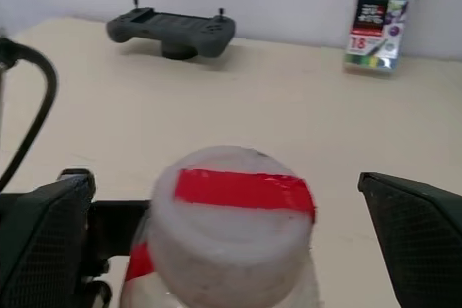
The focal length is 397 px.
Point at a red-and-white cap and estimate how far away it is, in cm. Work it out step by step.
Location: (231, 222)
Opposite edges: (150, 217), (308, 246)
Size in pixels = sqrt((308 - 150)^2 + (246 - 217)^2) = 161 px
Actual size: about 3.7 cm
Depth = focal length * actual size / size in pixels = 397 * 3.7 / 161 = 9.1 cm
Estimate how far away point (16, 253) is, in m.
0.066
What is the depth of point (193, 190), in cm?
9.4
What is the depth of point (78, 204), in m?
0.094
